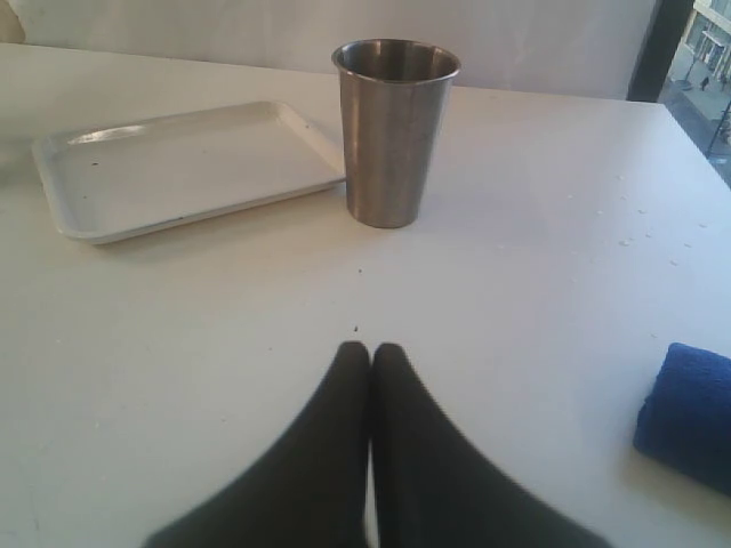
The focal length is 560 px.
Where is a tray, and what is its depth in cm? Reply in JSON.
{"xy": [182, 164], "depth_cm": 52.4}
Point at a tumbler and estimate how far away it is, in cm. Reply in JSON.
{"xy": [394, 131], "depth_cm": 38.4}
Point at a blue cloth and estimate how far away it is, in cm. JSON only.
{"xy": [685, 416], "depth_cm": 27.0}
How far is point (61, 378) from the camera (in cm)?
32.2
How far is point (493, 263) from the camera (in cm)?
42.6
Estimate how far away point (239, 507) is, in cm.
6.3
